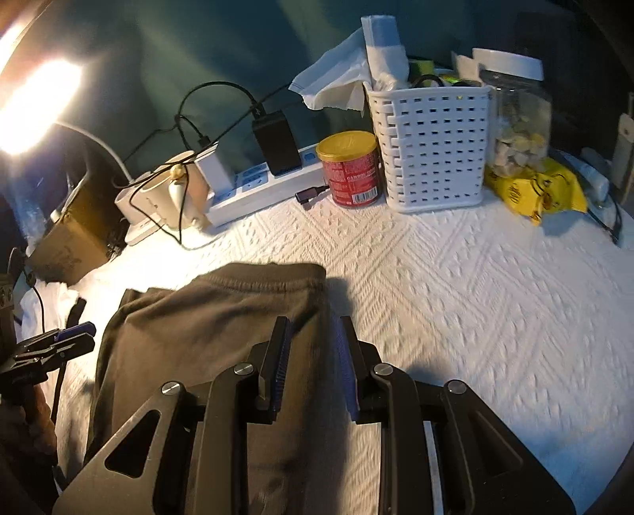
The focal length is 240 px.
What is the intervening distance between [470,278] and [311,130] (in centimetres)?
23.3

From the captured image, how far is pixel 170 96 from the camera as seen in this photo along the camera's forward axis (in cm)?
22.2

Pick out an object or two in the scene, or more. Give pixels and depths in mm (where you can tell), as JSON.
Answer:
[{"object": "red can", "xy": [351, 168], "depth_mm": 201}, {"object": "white basket", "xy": [432, 147], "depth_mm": 157}, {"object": "power strip", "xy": [262, 186], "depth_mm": 265}, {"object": "yellow packet", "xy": [535, 190]}]

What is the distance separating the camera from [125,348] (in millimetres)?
170

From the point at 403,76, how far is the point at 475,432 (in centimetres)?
23.3

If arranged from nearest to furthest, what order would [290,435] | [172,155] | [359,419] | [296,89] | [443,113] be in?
[359,419] → [290,435] → [443,113] → [296,89] → [172,155]

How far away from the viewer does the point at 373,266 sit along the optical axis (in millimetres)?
186

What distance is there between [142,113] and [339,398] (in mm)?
413

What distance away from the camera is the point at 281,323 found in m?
0.11

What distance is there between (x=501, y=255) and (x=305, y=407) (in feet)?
0.58

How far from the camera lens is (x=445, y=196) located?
7.58 inches

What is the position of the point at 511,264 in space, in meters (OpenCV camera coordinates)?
(0.154, 0.004, 0.144)

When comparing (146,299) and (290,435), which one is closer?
(290,435)

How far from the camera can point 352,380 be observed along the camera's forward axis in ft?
0.24

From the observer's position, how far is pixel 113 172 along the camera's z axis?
1.022 feet

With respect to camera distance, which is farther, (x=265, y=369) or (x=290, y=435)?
(x=290, y=435)

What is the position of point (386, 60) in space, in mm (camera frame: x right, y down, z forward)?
(60, -163, 145)

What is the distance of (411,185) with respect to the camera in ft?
0.62
